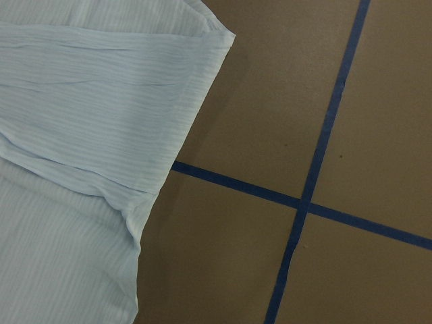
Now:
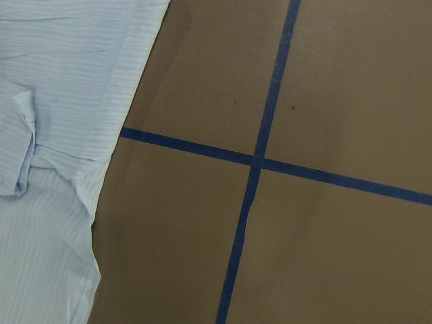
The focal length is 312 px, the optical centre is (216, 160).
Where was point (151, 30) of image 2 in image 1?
[214, 71]
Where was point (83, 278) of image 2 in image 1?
[120, 310]
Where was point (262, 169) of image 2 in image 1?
[307, 213]
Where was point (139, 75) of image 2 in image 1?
[196, 112]
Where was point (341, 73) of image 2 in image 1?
[388, 127]
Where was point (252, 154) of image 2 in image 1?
[299, 197]
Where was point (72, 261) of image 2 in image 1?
[111, 292]
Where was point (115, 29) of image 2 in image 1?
[176, 66]
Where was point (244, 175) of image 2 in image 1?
[289, 217]
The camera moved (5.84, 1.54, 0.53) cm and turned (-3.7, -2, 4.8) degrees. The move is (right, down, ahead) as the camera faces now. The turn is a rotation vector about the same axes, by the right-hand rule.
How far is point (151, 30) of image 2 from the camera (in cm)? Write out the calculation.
Match in image 1: (214, 71)
Lens distortion: small
With the camera's turn undone = (214, 71) rotated by (3.7, 2, -4.8) degrees = (217, 49)
Parallax in x = 217 - 151 = 66 px
Pixels from centre = 217 - 216 = 1 px
Depth = (focal length · move right - pixels from centre · move ahead) / parallax = (312 · 5.84 - 1 · 0.53) / 66 = (1822.08 - 0.53) / 66 = 1821.55 / 66 = 27.6 cm
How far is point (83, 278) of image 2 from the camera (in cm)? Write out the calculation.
Match in image 1: (120, 310)
Lens distortion: small
With the camera's turn undone = (120, 310) rotated by (3.7, 2, -4.8) degrees = (146, 291)
Parallax in x = 146 - 83 = 63 px
Pixels from centre = 146 - 216 = -70 px
Depth = (focal length · move right - pixels from centre · move ahead) / parallax = (312 · 5.84 - (-70) · 0.53) / 63 = (1822.08 - (-37.1)) / 63 = 1859.18 / 63 = 29.5 cm
